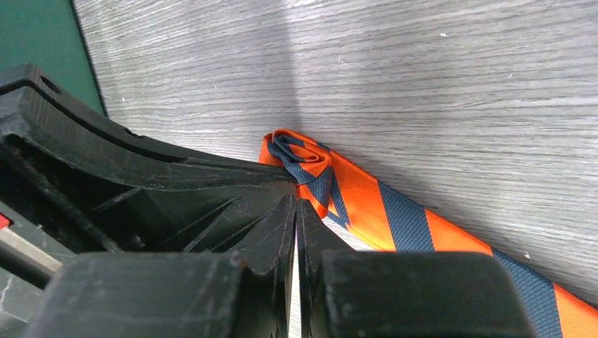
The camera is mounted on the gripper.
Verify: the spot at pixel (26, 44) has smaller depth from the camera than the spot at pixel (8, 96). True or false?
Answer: false
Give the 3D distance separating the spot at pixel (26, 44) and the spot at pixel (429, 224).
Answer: Approximately 12.5 inches.
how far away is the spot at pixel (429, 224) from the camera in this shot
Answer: The camera is 5.7 inches from the spot at pixel (429, 224).
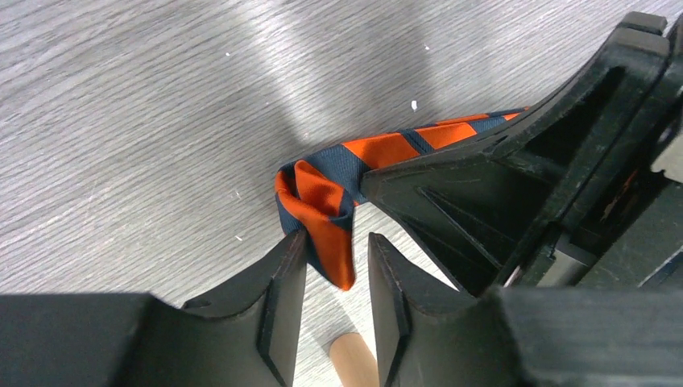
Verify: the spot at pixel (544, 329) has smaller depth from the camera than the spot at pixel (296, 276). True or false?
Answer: true
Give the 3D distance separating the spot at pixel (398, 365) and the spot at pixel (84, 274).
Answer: Approximately 5.9 inches.
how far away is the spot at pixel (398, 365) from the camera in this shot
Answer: The camera is 2.7 inches from the spot at pixel (398, 365).
